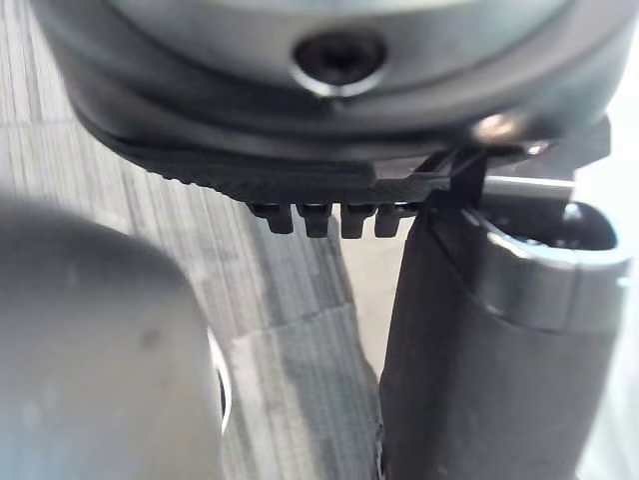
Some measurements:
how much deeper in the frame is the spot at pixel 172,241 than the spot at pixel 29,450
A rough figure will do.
0.52 meters
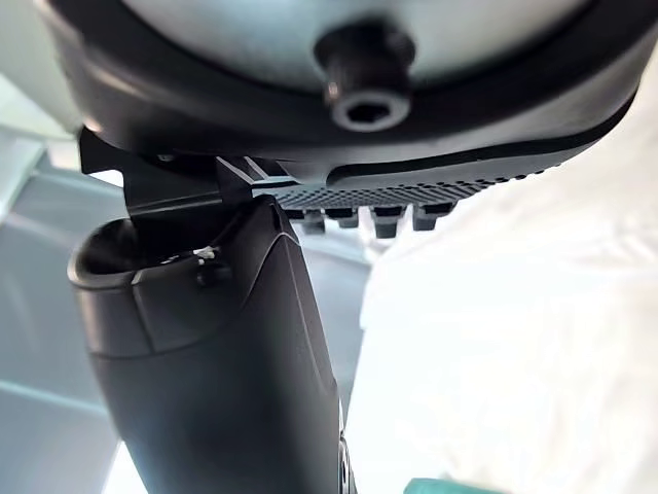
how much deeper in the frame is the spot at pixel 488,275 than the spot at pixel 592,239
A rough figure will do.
0.14 meters
